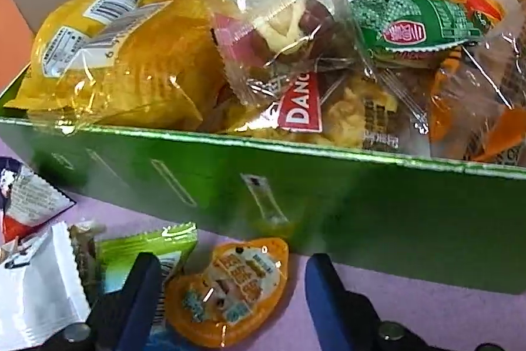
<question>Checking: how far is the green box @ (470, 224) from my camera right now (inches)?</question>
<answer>The green box @ (470, 224) sits about 3.0 in away.</answer>
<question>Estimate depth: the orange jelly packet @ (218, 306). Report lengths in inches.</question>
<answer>Roughly 4.8 in.</answer>
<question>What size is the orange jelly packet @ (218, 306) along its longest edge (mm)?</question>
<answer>I'd put the orange jelly packet @ (218, 306) at 50 mm.</answer>
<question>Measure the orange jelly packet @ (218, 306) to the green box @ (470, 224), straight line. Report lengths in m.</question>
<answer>The distance is about 0.086 m.</answer>
